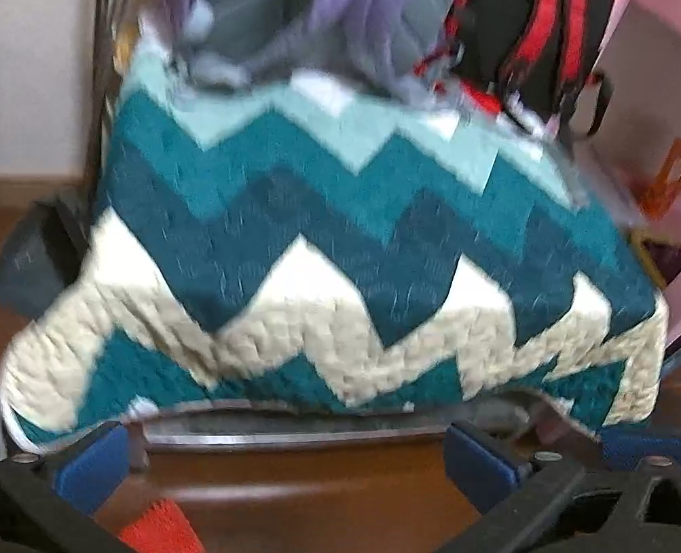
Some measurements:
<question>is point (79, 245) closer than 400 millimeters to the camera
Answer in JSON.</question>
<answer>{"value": false}</answer>
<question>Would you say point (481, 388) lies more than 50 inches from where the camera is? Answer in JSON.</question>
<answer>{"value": false}</answer>
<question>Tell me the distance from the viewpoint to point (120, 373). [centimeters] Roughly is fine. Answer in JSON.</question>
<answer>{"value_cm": 38}</answer>
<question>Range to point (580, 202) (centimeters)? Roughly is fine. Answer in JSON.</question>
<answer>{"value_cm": 61}</answer>
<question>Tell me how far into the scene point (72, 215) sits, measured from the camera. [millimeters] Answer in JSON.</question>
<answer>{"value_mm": 693}</answer>
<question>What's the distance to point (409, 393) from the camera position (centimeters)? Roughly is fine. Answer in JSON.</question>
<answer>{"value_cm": 49}</answer>
